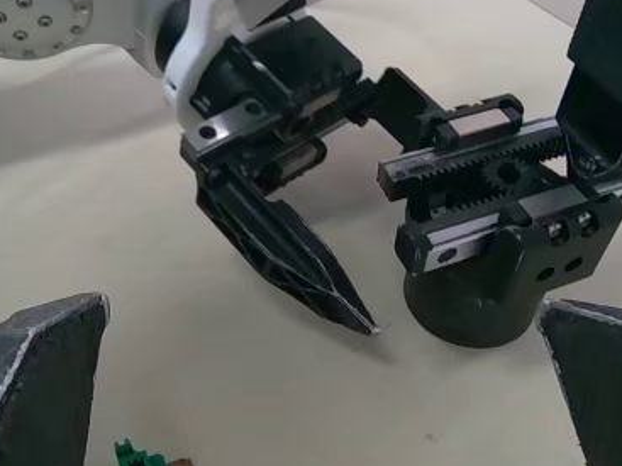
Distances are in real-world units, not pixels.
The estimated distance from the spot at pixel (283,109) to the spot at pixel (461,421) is 10.9 cm.
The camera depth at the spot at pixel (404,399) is 19.7 cm.
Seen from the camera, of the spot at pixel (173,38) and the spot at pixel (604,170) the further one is the spot at pixel (173,38).
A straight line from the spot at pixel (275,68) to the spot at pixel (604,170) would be 10.5 cm long.
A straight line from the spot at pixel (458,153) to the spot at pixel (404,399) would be 7.3 cm long.
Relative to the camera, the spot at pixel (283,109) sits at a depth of 21.3 cm.
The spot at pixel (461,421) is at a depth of 19.3 cm.
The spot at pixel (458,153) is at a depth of 19.5 cm.
